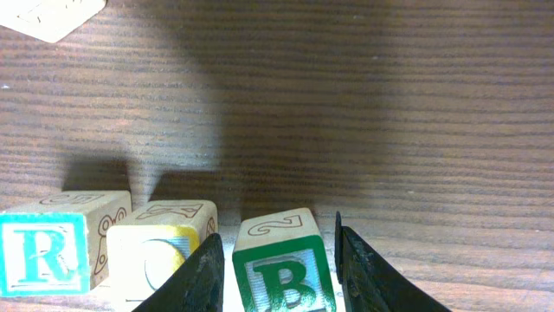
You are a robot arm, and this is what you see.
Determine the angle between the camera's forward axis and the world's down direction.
roughly 6 degrees
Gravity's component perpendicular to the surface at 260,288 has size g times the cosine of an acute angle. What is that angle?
roughly 12 degrees
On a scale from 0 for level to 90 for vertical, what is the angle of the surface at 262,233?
roughly 87 degrees
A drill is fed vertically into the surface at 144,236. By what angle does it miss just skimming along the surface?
roughly 77 degrees
